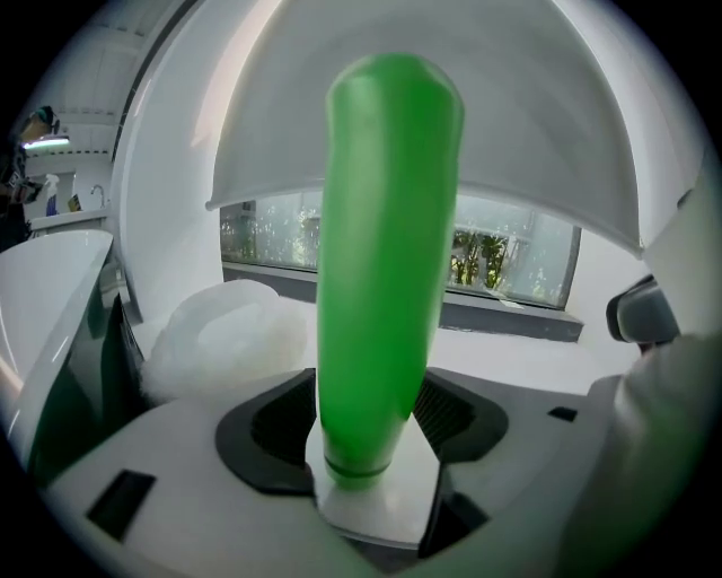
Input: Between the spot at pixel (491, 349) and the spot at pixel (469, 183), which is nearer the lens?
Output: The spot at pixel (469, 183) is in front.
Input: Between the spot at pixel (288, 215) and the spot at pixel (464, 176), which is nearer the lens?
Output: The spot at pixel (464, 176) is in front.
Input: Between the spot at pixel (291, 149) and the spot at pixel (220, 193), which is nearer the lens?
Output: The spot at pixel (291, 149) is in front.
